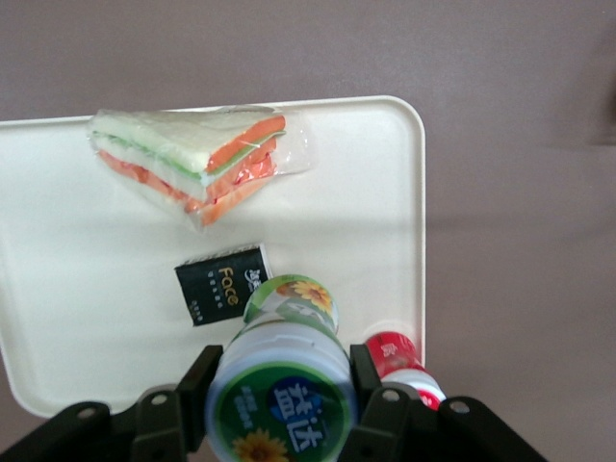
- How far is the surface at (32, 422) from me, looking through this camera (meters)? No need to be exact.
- Estimated at 0.36 m.
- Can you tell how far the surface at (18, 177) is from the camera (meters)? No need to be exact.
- 0.31 m, roughly.
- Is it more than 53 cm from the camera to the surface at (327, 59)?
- No.
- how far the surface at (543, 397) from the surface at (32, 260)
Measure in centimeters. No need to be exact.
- About 50 cm.
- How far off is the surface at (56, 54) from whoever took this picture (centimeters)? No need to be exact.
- The surface at (56, 54) sits about 29 cm away.
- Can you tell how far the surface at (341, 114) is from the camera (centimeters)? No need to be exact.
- Approximately 30 cm.
